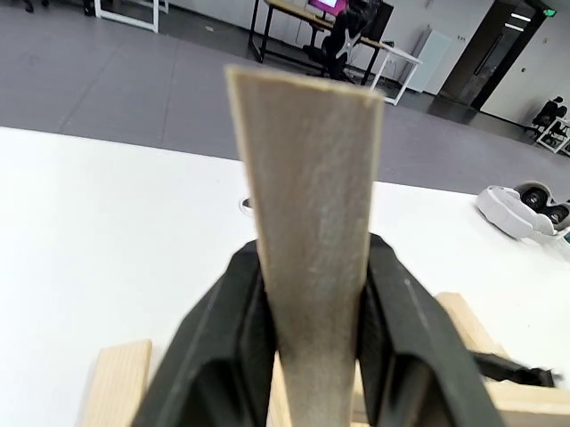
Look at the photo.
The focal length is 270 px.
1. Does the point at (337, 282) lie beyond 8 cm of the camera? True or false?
false
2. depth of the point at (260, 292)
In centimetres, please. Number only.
6.3
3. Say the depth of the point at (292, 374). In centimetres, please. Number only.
7.7
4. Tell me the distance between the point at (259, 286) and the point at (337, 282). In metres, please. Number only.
0.018
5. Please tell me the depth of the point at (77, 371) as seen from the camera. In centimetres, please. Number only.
23.0
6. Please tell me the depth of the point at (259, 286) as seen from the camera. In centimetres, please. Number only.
6.3
